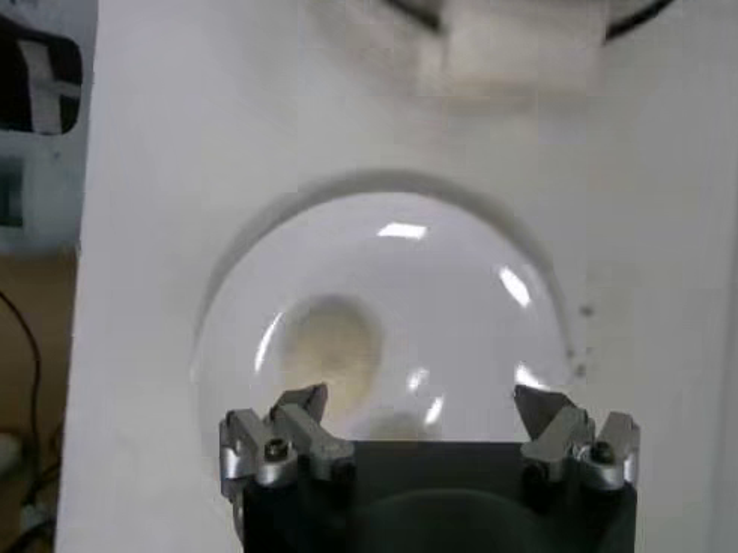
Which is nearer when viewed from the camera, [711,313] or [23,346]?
[711,313]

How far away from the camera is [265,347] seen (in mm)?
417

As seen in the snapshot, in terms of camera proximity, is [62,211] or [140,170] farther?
[62,211]

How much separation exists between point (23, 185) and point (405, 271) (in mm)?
811

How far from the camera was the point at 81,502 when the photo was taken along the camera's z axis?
16.36 inches

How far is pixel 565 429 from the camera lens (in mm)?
164

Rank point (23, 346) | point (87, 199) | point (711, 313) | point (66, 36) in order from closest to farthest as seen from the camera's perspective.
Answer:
point (87, 199), point (711, 313), point (66, 36), point (23, 346)

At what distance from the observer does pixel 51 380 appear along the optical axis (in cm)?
108.6

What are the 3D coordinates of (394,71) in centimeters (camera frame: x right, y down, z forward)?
(2.3, -17.8, 42.8)

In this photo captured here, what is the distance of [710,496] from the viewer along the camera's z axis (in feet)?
1.49

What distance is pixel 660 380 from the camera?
44.8 cm

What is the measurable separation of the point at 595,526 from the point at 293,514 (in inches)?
3.19

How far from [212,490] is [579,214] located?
40.4cm

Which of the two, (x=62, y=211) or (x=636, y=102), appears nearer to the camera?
(x=636, y=102)

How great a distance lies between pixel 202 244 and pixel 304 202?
0.09m

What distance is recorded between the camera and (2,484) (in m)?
1.10

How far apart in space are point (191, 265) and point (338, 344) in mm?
140

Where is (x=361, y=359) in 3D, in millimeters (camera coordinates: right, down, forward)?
(-6, 72, 426)

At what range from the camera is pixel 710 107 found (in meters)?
0.45

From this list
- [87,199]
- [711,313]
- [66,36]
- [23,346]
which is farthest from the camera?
[23,346]

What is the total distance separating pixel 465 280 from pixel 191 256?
232 mm

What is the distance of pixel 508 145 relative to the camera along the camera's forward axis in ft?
1.43

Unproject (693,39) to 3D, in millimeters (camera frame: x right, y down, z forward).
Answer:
(308, -224, 445)
